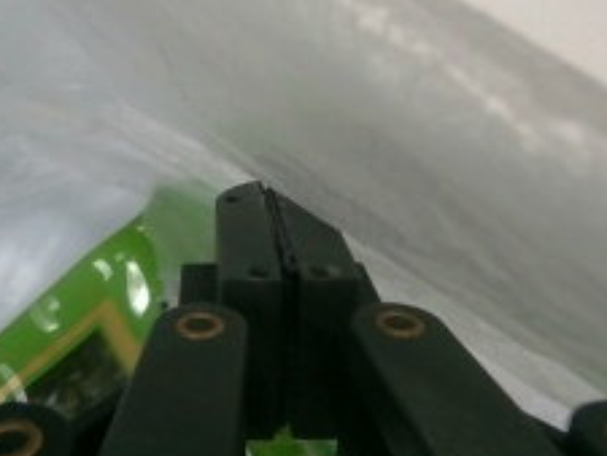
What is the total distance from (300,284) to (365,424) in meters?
0.019

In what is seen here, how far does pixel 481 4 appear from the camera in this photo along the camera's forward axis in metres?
0.166

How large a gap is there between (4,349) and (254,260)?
0.062 metres

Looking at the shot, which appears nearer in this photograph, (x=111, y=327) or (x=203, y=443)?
(x=203, y=443)

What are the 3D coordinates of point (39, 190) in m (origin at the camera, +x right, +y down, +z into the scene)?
(-0.068, -0.010, 0.144)

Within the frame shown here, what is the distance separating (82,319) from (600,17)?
5.93 inches

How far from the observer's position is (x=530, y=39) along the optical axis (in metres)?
0.159

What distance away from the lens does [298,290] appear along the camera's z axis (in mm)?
79

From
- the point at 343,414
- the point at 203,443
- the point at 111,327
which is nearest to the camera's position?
the point at 203,443

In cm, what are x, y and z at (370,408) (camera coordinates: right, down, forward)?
(0.7, 2.0, 6.7)

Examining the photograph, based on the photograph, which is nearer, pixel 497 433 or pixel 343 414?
pixel 497 433

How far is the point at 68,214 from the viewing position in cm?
14.3

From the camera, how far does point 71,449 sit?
56 millimetres

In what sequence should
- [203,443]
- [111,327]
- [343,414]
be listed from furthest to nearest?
1. [111,327]
2. [343,414]
3. [203,443]

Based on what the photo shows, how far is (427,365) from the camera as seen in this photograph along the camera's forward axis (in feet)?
0.221

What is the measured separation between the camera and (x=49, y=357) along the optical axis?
109 mm

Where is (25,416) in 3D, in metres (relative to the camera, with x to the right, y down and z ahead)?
(-0.029, 0.020, 0.059)

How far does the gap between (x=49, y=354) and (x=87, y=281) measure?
1.6 centimetres

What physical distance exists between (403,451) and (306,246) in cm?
3.4

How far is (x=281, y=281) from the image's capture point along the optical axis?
7.8cm

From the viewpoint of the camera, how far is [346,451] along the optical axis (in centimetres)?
7.8
